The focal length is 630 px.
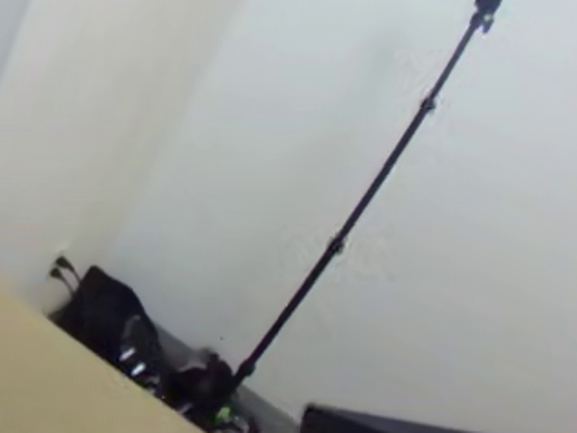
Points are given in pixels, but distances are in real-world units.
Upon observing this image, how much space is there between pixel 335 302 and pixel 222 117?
61.0cm

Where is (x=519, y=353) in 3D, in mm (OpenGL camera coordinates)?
(688, -374, -1715)

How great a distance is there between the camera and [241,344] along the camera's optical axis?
6.193 ft

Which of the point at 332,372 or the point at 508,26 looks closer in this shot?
the point at 508,26

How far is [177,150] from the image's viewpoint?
1774 mm

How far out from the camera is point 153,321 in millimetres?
1927

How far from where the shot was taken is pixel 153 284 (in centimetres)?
189.2

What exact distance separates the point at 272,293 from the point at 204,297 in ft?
0.69

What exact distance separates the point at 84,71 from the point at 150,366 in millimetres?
1049

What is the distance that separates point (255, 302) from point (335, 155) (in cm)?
49.4

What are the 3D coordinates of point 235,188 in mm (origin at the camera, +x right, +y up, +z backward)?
(-148, 79, -1775)

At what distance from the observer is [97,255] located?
5.765 ft

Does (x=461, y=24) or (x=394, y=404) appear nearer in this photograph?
(x=461, y=24)

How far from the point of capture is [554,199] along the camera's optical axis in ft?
5.28

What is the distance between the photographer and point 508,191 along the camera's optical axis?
1.63 m

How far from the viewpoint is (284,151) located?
5.661 ft

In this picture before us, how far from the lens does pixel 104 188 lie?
1.51m

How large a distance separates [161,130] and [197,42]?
0.27 metres

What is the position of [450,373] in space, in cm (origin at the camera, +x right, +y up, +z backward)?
(49.1, -44.2, -176.7)

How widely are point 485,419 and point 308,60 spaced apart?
115.1cm
